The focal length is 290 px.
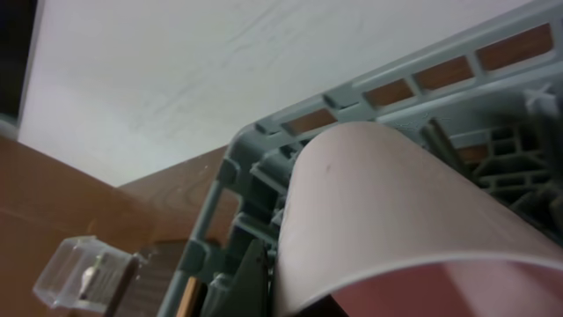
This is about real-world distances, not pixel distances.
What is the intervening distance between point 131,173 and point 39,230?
1.348ft

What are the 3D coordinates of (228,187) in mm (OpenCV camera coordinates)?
(-55, 32, 310)

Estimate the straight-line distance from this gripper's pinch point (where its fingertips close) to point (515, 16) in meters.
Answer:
0.184

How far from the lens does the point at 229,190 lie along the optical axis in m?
0.311

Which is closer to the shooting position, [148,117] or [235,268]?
[235,268]

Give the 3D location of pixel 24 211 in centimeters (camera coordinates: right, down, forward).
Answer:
(-86.9, 18.6, 96.4)

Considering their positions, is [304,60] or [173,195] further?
[173,195]

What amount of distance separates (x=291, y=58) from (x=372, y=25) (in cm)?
10.3

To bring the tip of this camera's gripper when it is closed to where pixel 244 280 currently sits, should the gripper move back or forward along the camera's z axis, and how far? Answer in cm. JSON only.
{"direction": "back", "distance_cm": 2.6}

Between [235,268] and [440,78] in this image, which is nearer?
[440,78]

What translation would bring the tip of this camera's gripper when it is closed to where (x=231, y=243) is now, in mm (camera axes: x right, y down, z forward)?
(-49, 55, 202)

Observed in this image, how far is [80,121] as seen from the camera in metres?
0.694

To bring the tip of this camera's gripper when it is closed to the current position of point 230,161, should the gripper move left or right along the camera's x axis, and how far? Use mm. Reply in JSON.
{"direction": "left", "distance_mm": 54}

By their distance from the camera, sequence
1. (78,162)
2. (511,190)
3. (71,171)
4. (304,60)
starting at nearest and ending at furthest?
(511,190)
(304,60)
(78,162)
(71,171)

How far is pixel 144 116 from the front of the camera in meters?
0.582

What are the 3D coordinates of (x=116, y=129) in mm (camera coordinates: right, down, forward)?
(-387, -65, 677)

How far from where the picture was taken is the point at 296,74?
0.375 metres

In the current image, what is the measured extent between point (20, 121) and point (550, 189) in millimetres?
1148

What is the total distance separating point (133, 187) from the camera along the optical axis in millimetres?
948

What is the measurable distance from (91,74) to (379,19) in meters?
0.494

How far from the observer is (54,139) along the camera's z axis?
86.2 cm

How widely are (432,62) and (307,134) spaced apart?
0.445 feet

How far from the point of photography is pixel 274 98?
42.5 centimetres

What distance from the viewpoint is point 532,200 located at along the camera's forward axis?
17.1 centimetres

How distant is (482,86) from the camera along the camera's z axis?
7.61 inches

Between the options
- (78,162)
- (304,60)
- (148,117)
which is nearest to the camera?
(304,60)

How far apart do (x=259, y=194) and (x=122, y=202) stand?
0.793 meters
